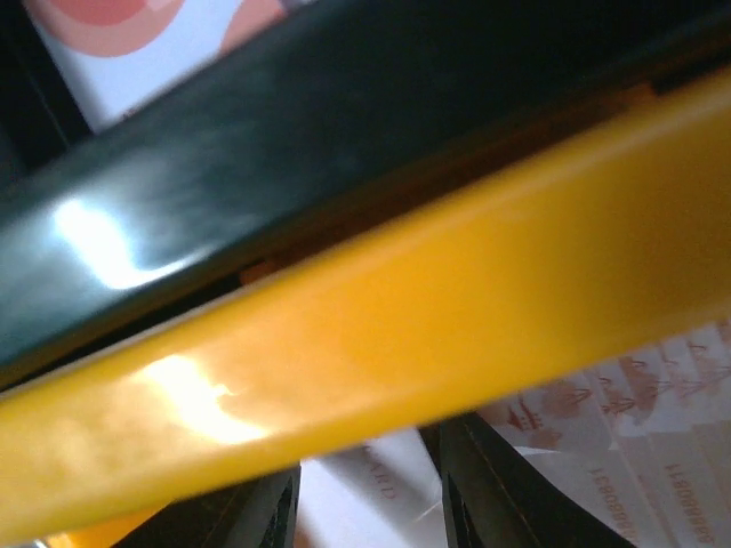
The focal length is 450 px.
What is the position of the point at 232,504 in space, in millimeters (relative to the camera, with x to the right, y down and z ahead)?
(-17, 29, 57)

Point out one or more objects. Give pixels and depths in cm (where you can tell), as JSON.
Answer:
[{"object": "printed pale sheet", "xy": [640, 434], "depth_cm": 8.8}, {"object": "pale card", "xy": [377, 502], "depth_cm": 10.2}, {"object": "orange bin", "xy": [377, 320]}]

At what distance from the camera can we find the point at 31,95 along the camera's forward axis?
10.1 cm

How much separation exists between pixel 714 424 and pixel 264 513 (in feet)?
0.278

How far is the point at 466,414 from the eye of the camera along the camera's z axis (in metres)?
0.082

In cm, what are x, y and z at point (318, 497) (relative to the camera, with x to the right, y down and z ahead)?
(-1.2, 5.4, 10.7)

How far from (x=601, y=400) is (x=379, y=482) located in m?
0.051

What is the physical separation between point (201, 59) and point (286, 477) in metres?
0.085

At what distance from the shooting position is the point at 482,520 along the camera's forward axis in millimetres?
68

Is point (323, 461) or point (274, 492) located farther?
point (323, 461)

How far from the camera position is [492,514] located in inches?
2.39

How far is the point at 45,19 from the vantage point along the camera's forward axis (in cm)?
9.8

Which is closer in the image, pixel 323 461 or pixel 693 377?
pixel 693 377

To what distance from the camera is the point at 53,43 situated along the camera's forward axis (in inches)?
3.90

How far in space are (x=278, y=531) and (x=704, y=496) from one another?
0.084 meters

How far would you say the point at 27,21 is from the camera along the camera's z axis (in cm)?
9.8

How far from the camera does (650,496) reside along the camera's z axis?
0.296 feet
